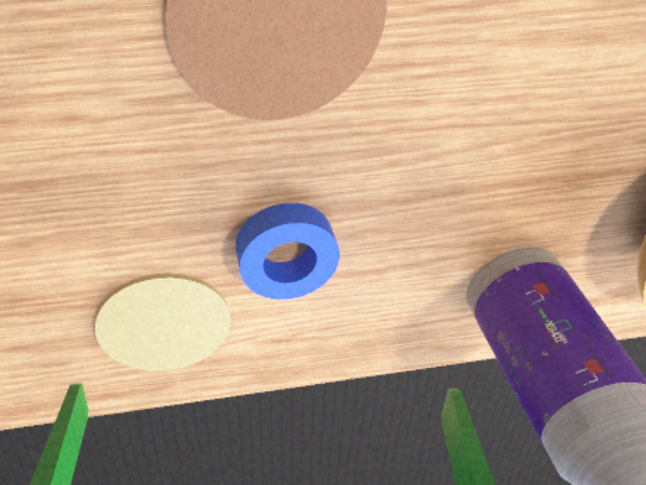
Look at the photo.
Prompt: What's the as-the-crow-flies distance from the bottle at 586,399 to the coaster at 276,9, in centimetres? A rough figure will do. Answer in JSON.
Response: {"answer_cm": 26}

Prompt: Is the bottle at 586,399 less than 50 cm from the camera? Answer in JSON.
Response: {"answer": true}

Prompt: Pixel 642,428 or the coaster at 276,9: which one is farther away from the camera? Answer in JSON.
Response: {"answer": "pixel 642,428"}

Prompt: How far away does pixel 577,472 sit from the point where this was shot, in centimetres? A rough figure will do. Answer in JSON.
Response: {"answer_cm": 38}

Prompt: Let me know the depth of pixel 453,138. [centimetres] A rough figure will do. Answer in JSON.
Response: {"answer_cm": 39}

Prompt: Which one is more in the foreground, pixel 54,227 or pixel 592,167? Answer in JSON.
Response: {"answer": "pixel 54,227"}

Prompt: Looking at this photo, would you say pixel 296,378 is nearer to the camera than pixel 333,216? Answer in JSON.
Response: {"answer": false}

Prompt: how far between pixel 577,472 and pixel 296,378
[centimetres] A rough figure will do. Answer in JSON.
Response: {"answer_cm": 20}

